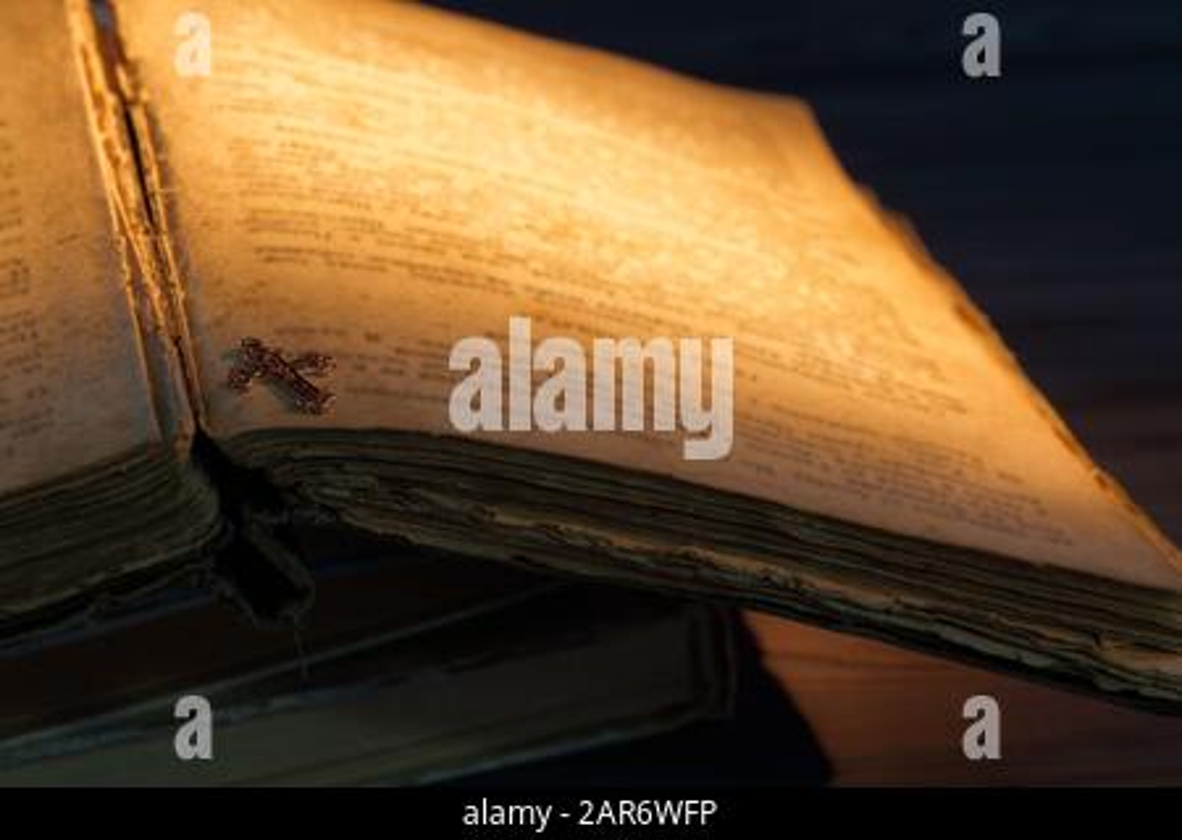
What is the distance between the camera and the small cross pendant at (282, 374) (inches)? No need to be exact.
25 inches, roughly.

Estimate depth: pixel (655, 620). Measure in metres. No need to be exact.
Close to 0.75 metres.

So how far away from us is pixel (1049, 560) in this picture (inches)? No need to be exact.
Around 26 inches.

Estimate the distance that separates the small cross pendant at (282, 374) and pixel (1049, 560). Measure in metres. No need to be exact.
Estimated: 0.16 metres.

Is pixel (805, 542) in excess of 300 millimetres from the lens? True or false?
true

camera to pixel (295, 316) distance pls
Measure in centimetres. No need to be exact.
66 centimetres.

